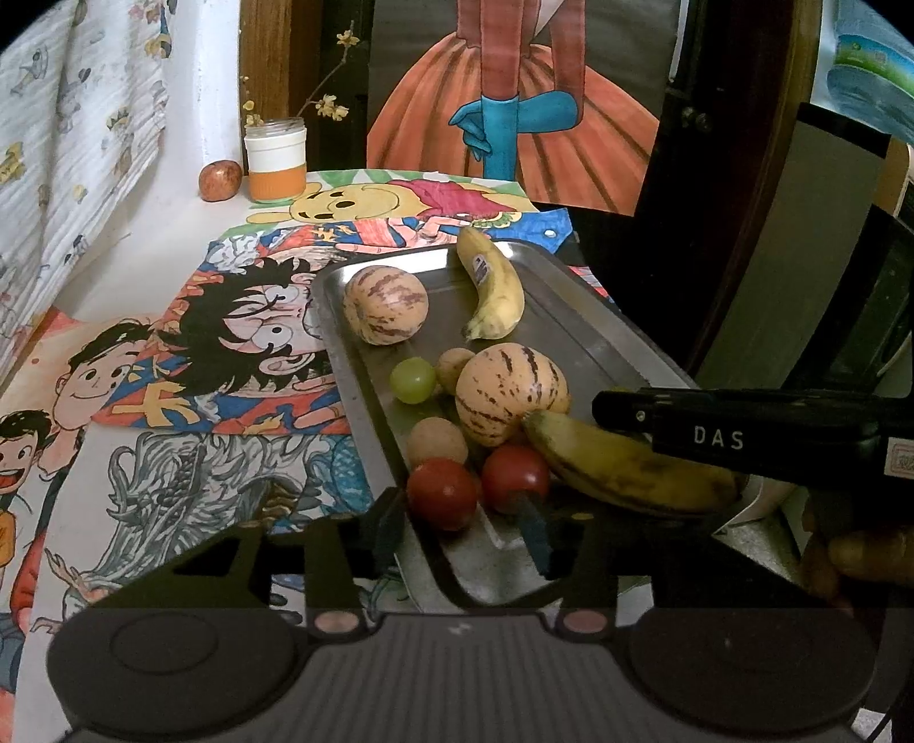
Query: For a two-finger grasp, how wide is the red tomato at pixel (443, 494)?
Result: 30mm
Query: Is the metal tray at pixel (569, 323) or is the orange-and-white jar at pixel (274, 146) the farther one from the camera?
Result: The orange-and-white jar
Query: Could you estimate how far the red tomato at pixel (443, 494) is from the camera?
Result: 165mm
